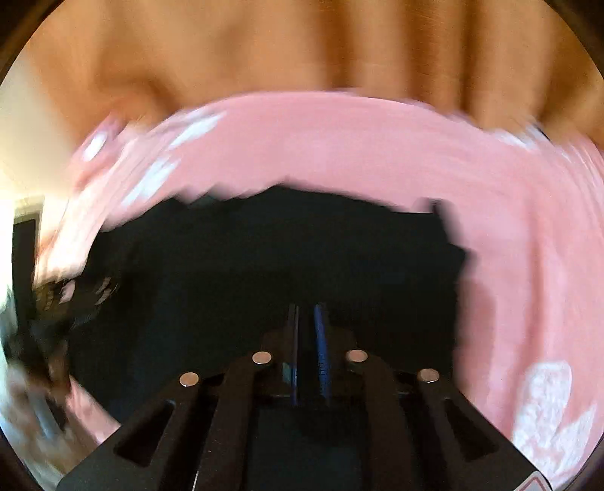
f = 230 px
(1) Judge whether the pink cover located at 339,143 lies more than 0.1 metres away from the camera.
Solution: yes
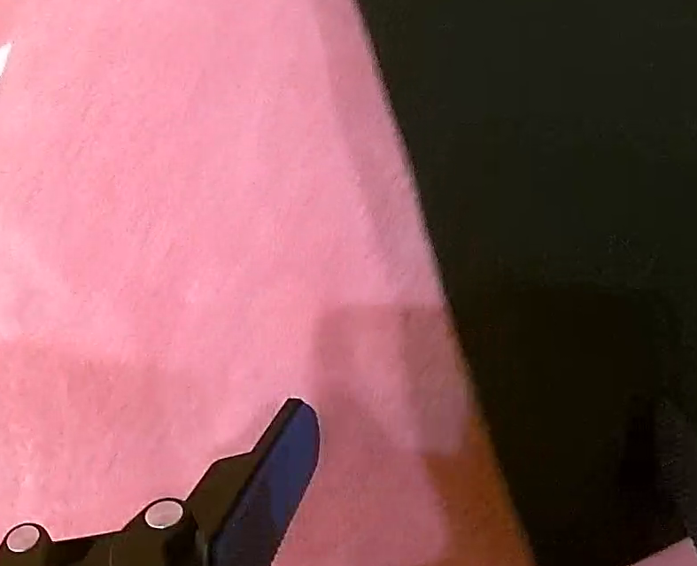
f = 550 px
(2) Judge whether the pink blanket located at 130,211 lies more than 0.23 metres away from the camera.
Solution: no
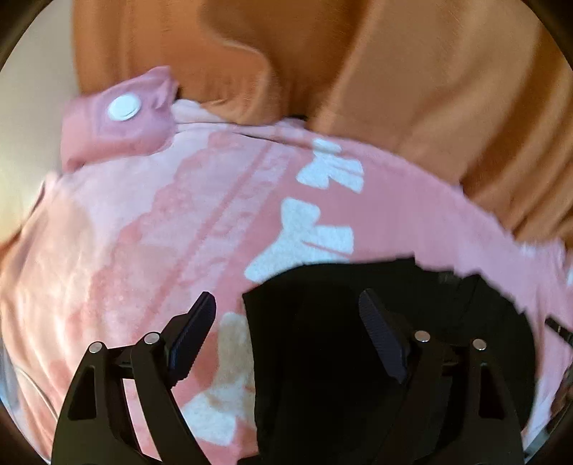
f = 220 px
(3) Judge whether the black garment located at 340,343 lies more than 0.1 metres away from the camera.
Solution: yes
